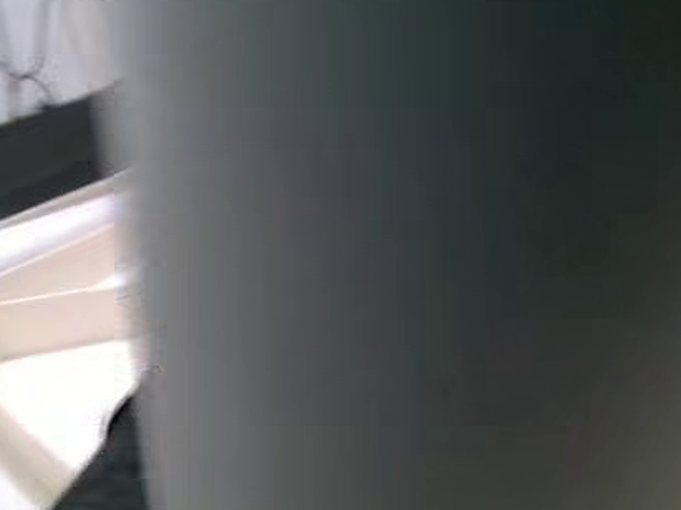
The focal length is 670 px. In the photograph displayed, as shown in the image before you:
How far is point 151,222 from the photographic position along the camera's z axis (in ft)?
0.17

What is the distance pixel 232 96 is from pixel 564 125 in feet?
0.07

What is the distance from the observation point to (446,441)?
0.168 ft

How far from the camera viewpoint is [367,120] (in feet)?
0.14

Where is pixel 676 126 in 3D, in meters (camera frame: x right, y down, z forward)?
(0.020, -0.008, 0.043)

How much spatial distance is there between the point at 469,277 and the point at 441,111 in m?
0.01

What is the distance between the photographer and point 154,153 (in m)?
0.05

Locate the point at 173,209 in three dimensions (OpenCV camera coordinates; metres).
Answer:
(-0.013, -0.003, 0.051)

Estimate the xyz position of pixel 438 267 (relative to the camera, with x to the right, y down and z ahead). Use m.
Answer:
(0.006, 0.001, 0.046)

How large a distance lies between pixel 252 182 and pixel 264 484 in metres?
0.03

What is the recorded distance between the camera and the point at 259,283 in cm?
4.9

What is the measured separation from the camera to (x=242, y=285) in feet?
0.16

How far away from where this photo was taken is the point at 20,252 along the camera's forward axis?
0.34 m

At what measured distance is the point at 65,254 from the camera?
0.36m

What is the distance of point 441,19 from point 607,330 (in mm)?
24

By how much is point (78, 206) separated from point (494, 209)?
387 mm

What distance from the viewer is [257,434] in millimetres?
54

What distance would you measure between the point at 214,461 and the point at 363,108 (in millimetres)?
33
